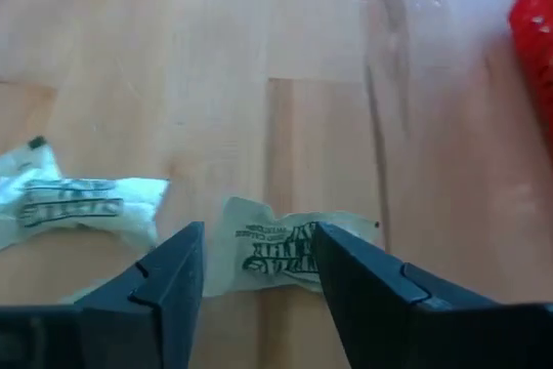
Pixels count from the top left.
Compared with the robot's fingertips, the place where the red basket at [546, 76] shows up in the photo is higher.
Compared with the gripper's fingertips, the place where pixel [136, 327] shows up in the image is lower.
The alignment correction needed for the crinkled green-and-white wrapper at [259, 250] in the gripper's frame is 0.1in left and 0.2in down.
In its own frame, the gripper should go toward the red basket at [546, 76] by 4.5in right and 1.9in up.
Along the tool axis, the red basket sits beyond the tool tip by 1.7in.
